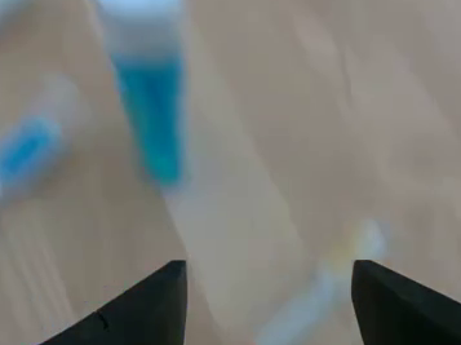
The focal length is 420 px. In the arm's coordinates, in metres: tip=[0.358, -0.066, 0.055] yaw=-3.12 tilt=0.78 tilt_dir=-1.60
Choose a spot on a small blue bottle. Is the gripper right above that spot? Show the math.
Small blue bottle: at (142, 87)
Spot straight below the gripper: (249, 313)
Error right in the picture: about -0.037 m
Error up in the picture: about 0.055 m
Picture right, in the arm's axes = (cos(yaw), sin(yaw)) = (cos(-3.12), sin(-3.12)) = (-1.000, -0.022)
Picture up, in the arm's axes = (-sin(yaw), cos(yaw)) = (0.022, -1.000)
Move = error right * picture right + error up * picture up = -0.037 * (-1.000, -0.022) + 0.055 * (0.022, -1.000) = (0.038, -0.054) m
Target = tip + move = (0.358, -0.066) + (0.038, -0.054) = (0.396, -0.120) m
Distance to move = sqrt(0.038^2 + (-0.054)^2) = 0.066 m
Lined up (within 0.02 m)? 0.066 >= 0.02, so no
